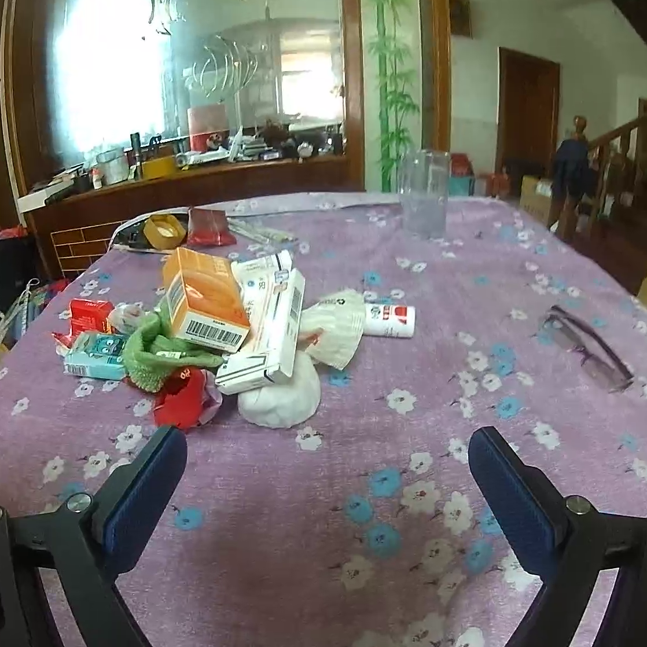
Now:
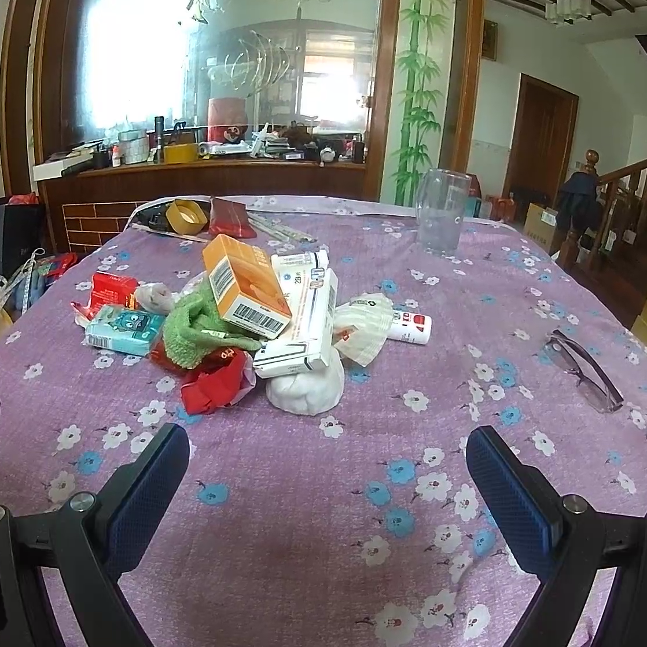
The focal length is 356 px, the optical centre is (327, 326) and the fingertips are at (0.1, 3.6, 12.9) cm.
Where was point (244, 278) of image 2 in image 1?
[197, 292]
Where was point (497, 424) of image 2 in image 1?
[494, 419]
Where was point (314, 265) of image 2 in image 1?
[277, 268]
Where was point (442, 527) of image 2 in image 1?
[430, 543]
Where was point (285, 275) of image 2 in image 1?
[248, 282]
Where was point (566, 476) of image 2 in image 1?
[574, 470]
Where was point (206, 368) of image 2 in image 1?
[171, 389]
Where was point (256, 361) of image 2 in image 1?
[218, 378]
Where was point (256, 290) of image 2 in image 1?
[208, 304]
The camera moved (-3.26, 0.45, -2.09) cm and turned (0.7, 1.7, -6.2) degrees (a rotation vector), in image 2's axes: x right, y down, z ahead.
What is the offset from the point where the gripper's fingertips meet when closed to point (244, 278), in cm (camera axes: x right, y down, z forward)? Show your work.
In image 1: (197, 292)
Lens distortion: too large to triangulate
Depth by eye ≈ 24.4 cm
Right of the camera ≈ -5.8 cm
Down from the camera ≈ -3.4 cm
From the fingertips = (right, down, depth) - fingertips = (-5.8, -3.4, 24.4) - (0.1, 3.6, 12.9) = (-5.9, -7.0, 11.5) cm
Between the fingers? no
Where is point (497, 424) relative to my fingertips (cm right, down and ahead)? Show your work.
In image 1: (494, 419)
Lens distortion: too large to triangulate
Depth by eye ≈ 27.5 cm
Right of the camera ≈ 14.7 cm
Down from the camera ≈ 8.5 cm
From the fingertips = (right, down, depth) - fingertips = (14.7, 8.5, 27.5) - (0.1, 3.6, 12.9) = (14.6, 4.9, 14.6) cm
Between the fingers? no
